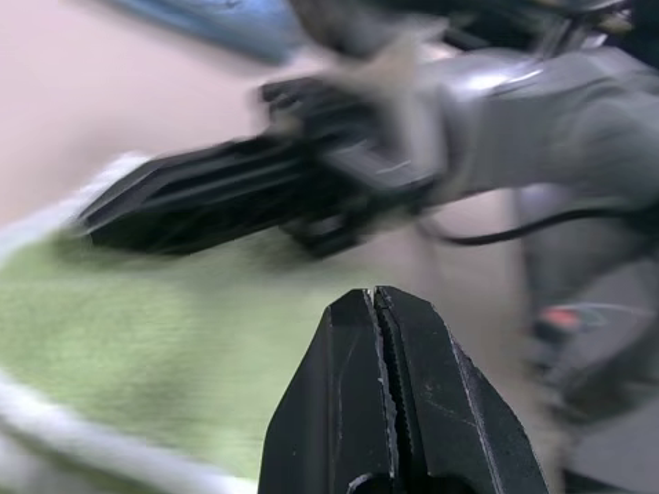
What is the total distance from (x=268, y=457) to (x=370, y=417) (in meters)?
0.013

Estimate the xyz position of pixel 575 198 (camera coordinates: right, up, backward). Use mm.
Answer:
(115, 23, -255)

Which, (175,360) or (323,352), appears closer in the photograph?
(323,352)

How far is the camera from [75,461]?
0.119 metres

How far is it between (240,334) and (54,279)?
55 mm

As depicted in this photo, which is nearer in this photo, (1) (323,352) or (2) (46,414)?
(1) (323,352)

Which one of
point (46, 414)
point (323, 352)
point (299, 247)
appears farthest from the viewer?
point (299, 247)

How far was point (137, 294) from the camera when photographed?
16.0 centimetres

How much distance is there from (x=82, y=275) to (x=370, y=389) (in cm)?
12.1

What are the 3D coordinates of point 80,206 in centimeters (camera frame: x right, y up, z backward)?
(-8.1, 1.3, -17.6)

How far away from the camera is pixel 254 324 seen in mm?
173

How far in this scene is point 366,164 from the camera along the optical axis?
17.8cm

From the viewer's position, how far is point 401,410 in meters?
0.065

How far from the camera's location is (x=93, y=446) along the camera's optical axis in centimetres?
11.8

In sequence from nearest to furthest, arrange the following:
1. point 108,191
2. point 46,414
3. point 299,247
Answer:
point 46,414, point 108,191, point 299,247

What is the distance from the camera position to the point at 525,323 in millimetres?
252

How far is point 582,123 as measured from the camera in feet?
0.716

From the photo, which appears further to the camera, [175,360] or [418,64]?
[418,64]

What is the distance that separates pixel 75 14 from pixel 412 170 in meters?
0.300

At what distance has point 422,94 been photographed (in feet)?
0.622

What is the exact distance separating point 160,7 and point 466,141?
298mm

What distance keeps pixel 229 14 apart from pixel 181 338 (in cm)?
31.9

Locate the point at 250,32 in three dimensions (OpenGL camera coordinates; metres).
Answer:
(-0.059, 0.161, -0.409)
